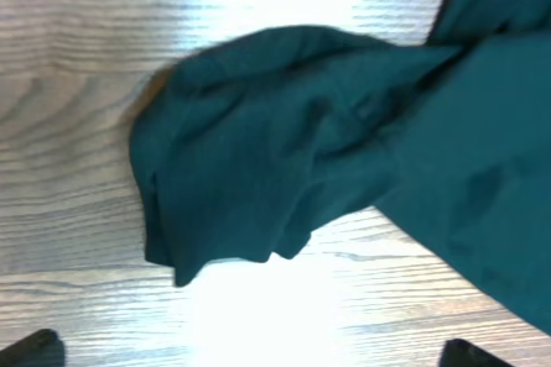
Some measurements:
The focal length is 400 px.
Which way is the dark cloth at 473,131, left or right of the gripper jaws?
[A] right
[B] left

[A] right

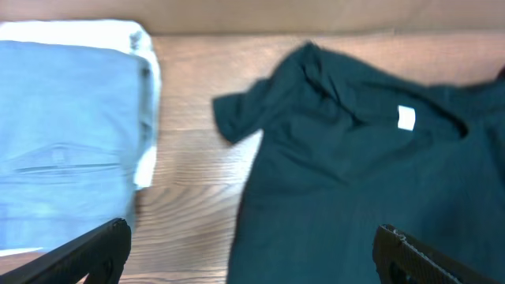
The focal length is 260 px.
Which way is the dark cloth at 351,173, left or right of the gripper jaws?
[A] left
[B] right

[B] right

